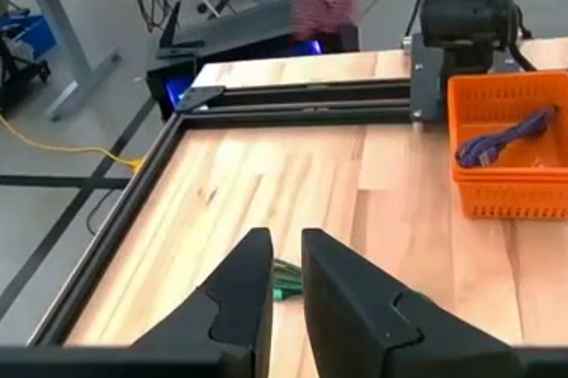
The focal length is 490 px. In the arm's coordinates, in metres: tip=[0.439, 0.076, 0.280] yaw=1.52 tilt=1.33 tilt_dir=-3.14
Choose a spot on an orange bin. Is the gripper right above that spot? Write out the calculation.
Orange bin: at (537, 184)
Spot straight below the gripper: below the picture
Error right in the picture ≈ 0.189 m
Error up in the picture ≈ 0.245 m
Picture right, in the arm's axes = (cos(yaw), sin(yaw)) = (cos(1.52), sin(1.52)) = (0.051, 0.999)
Picture up, in the arm's axes = (-sin(yaw), cos(yaw)) = (-0.999, 0.051)
Move = error right × picture right + error up × picture up = 0.189 × (0.051, 0.999) + 0.245 × (-0.999, 0.051) = (-0.235, 0.201) m
Target = tip + move = (0.439, 0.076) + (-0.235, 0.201) = (0.204, 0.277) m
Length of the move = √((-0.235)² + 0.201²) = 0.309 m
Lined up (within 0.02 m)? 0.309 ≥ 0.02, so no
